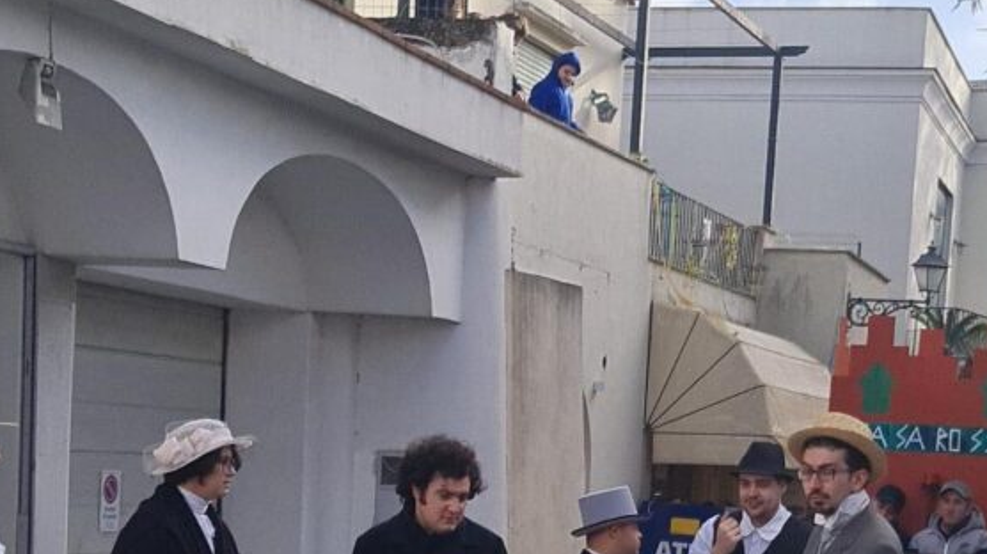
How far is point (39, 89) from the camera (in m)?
6.66
